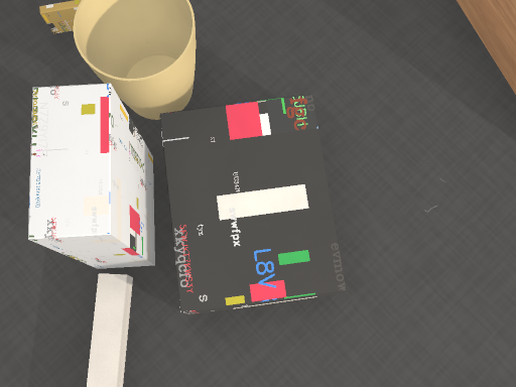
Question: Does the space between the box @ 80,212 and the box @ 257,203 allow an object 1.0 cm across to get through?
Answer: Yes

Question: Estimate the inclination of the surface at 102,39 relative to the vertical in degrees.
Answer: Around 6 deg

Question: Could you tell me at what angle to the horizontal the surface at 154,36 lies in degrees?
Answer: Around 82 deg

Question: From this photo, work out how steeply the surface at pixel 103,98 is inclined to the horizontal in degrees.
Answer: Around 0 deg

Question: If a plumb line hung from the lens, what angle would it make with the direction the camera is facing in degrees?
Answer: Around 14 deg

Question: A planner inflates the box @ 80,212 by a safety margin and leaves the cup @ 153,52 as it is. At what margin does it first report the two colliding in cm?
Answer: Around 2.1 cm

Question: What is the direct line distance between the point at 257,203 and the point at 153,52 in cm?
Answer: Around 17.0 cm

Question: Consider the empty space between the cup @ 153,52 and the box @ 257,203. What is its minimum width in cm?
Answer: Around 0.7 cm

